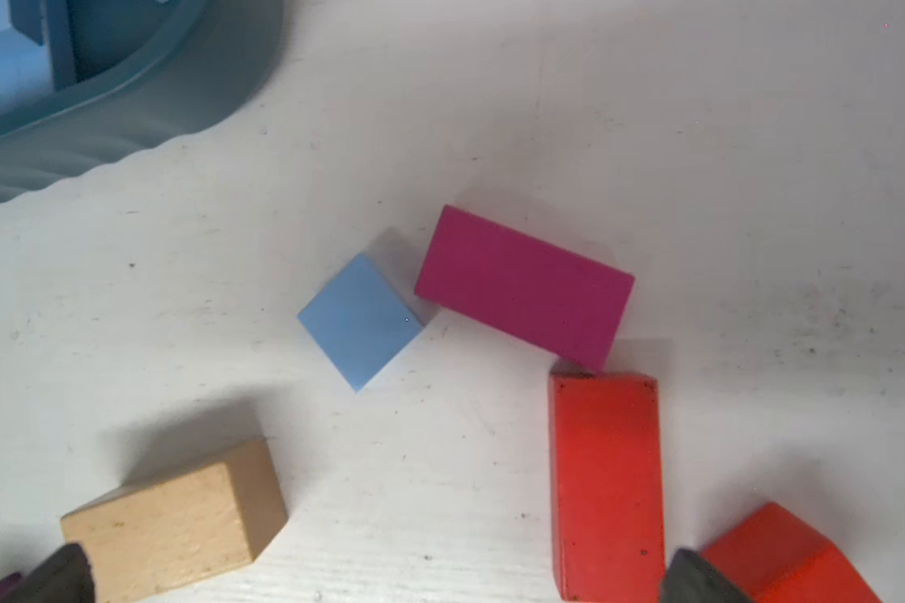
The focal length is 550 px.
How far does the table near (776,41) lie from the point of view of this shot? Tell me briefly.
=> It's roughly 0.17 m from the lens.
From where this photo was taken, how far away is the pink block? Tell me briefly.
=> The camera is 0.17 m from the pink block.
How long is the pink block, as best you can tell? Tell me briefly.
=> About 0.06 m, I think.
